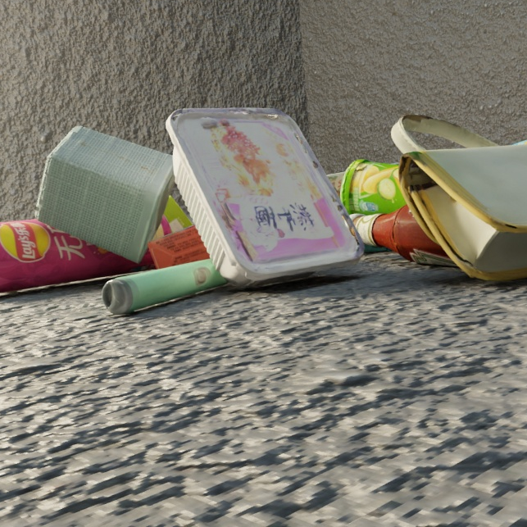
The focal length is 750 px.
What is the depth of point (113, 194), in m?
0.695
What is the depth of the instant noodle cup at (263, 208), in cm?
65.3
